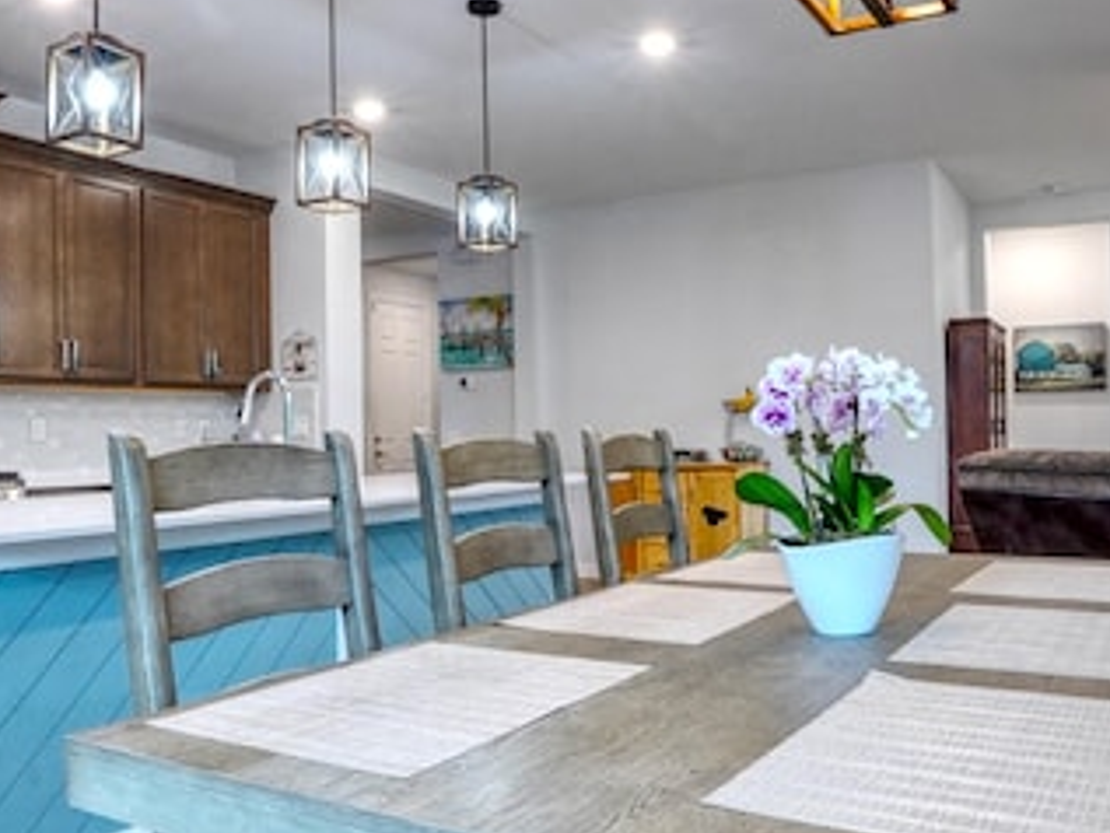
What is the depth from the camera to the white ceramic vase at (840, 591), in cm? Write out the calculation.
Edges: (777, 551), (902, 551)
Physical size across the line of sight: about 17.0 cm
Size in pixels = 902 - 777 = 125 px
Focal length: about 1060 px
Distance = focal length * physical size / size in pixels = 1060 * 17.0 / 125 = 144.2 cm
